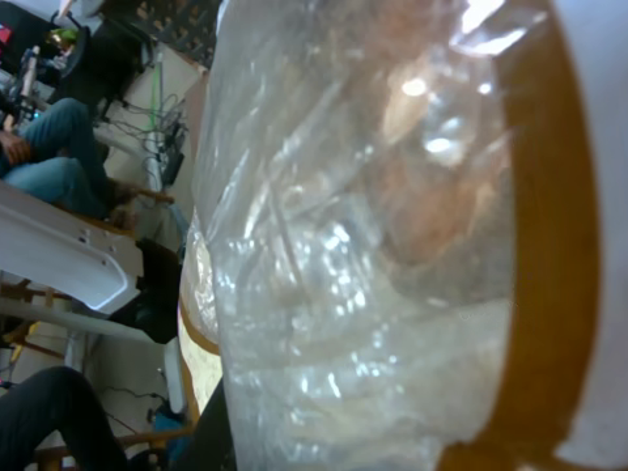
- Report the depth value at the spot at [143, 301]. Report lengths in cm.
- 41.2 centimeters
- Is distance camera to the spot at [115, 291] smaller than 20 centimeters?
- No
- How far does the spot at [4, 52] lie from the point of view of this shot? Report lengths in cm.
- 232.7 centimeters
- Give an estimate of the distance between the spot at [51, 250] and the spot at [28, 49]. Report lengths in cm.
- 294.0 centimeters
